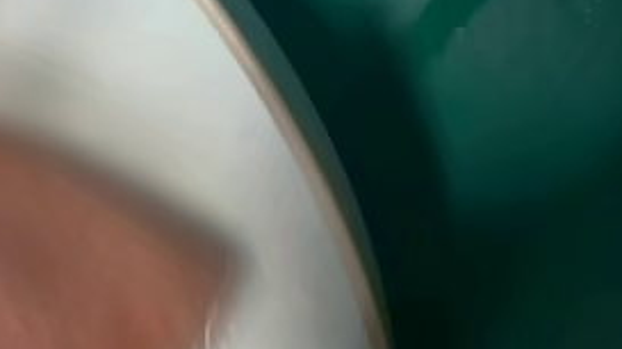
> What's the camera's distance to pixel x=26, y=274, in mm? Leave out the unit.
116
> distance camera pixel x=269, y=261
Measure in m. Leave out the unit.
0.099
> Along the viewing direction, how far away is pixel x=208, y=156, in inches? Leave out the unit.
3.8
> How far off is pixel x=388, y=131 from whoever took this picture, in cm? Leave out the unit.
8.7
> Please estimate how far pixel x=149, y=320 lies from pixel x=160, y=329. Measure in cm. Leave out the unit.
0.2
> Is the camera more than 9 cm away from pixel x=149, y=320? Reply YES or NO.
YES
